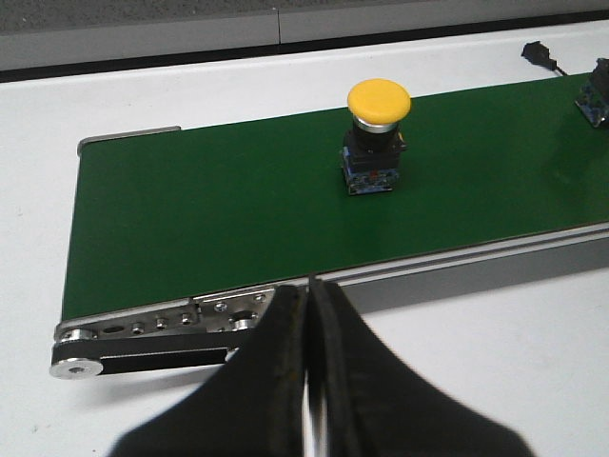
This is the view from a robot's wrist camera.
If the picture were mirrored vertically, on which side of the yellow button at (377, 100) would the green conveyor belt at (207, 209) show up, right or left?
Answer: left
If the robot clears objects from left to right in the image, which does it pick first, the green conveyor belt at (207, 209) or the yellow button at (377, 100)?
Answer: the green conveyor belt
If a torch held at the camera lights two identical objects, which ends up lit more strongly, the green conveyor belt at (207, 209) or the black plug at (536, 52)?
Answer: the green conveyor belt
If a loop walks image rows from top to bottom, which of the green conveyor belt at (207, 209) or the yellow button at (377, 100) does it hit first?
Answer: the yellow button
